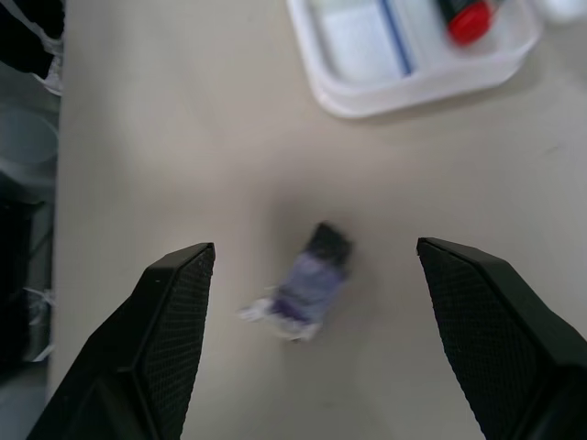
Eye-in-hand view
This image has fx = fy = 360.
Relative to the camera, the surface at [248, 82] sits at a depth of 17.4 cm.
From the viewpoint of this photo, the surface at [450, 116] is 15.8 cm away.
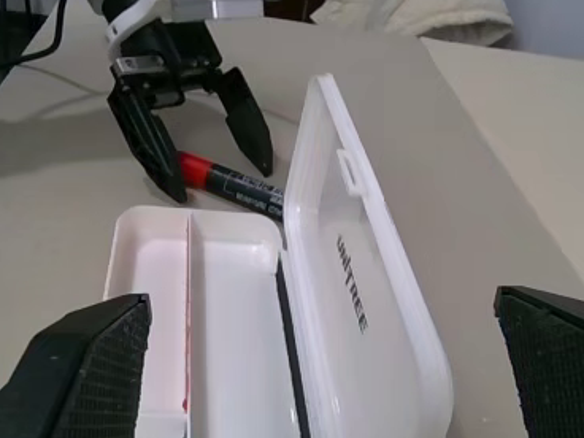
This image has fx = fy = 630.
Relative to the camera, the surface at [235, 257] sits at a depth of 35.6 cm.
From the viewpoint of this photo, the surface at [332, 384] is 24.3 cm away.
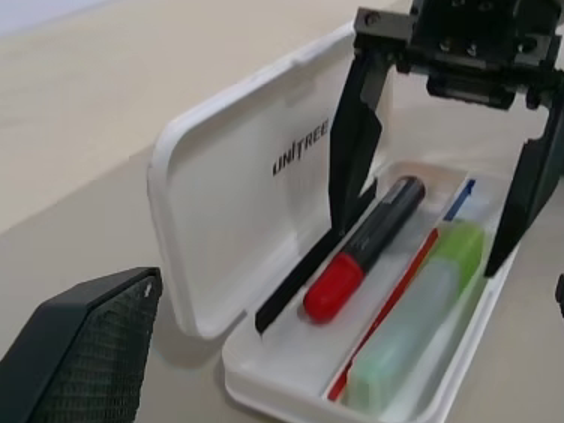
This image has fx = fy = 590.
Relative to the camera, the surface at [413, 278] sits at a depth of 26.6 cm.
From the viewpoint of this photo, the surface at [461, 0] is 21.7 cm away.
